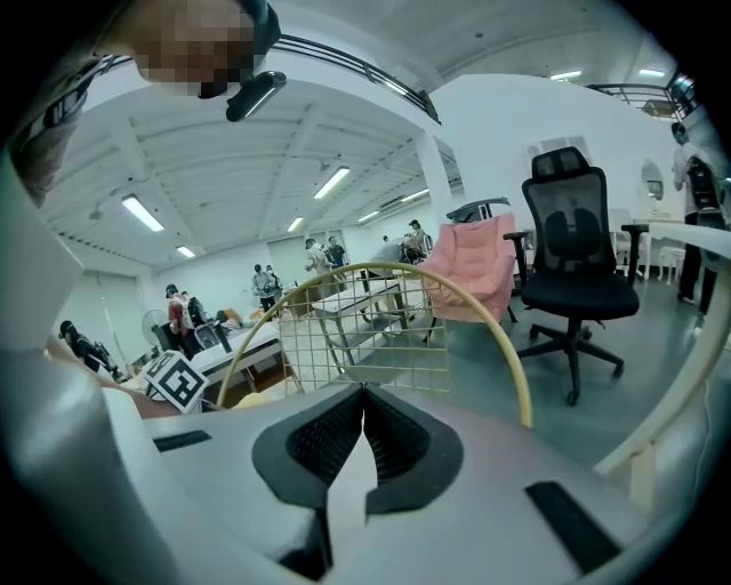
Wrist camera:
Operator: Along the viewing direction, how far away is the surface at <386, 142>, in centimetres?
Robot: 242.0
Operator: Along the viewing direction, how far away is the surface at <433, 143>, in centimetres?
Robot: 197.6
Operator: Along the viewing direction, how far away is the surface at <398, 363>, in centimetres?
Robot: 114.8
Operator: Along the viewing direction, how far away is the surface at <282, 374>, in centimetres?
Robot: 109.1
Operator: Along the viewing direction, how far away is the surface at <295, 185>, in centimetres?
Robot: 306.4
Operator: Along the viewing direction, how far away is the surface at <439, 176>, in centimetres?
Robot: 206.4
